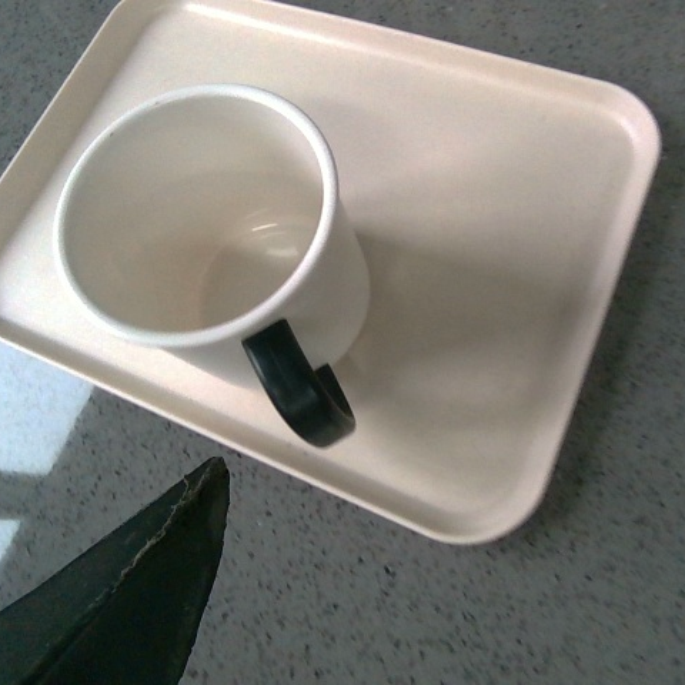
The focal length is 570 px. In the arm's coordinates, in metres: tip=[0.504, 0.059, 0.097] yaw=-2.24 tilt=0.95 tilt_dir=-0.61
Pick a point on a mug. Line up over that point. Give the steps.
Mug: at (207, 246)
Going straight down, the gripper lands at: (463, 544)
Error right in the picture ≈ -0.113 m
Error up in the picture ≈ 0.127 m
Picture right, in the arm's axes = (cos(yaw), sin(yaw)) = (cos(-2.24), sin(-2.24)) = (-0.620, -0.784)
Picture up, in the arm's axes = (-sin(yaw), cos(yaw)) = (0.784, -0.620)
Move = error right · picture right + error up · picture up = -0.113 · (-0.620, -0.784) + 0.127 · (0.784, -0.620) = (0.170, 0.010) m
Goal = tip + move = (0.504, 0.059) + (0.170, 0.010) = (0.674, 0.069) m
Length of the move = √(0.170² + 0.010²) = 0.170 m
Lined up already (within 0.02 m)? 0.170 ≥ 0.02, so no
